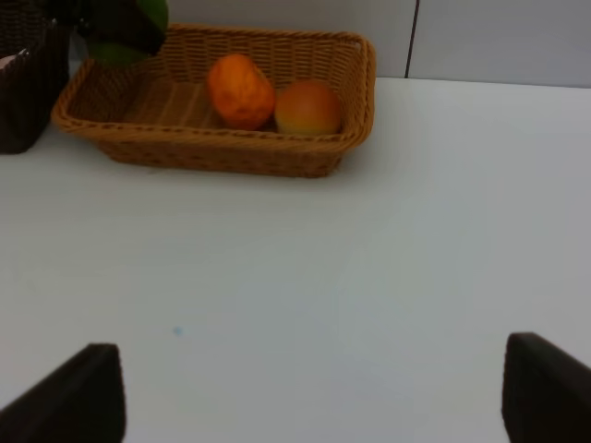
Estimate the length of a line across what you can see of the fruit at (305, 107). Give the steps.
Actual size: about 5.8 cm
Edges: (275, 107), (339, 107)
Size in pixels = 339 - 275 = 64 px
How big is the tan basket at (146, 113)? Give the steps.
Actual size: about 27.3 cm
Edges: (63, 91), (373, 107)
Size in pixels = sqrt((373 - 63)^2 + (107 - 91)^2) = 310 px
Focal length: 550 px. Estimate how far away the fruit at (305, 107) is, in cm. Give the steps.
Depth = focal length * actual size / size in pixels = 550 * 5.8 / 64 = 49.8 cm
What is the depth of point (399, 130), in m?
0.548
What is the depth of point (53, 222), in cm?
47.0
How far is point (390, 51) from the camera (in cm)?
59.6
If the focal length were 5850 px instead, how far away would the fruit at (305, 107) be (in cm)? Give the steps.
Depth = focal length * actual size / size in pixels = 5850 * 5.8 / 64 = 530.2 cm
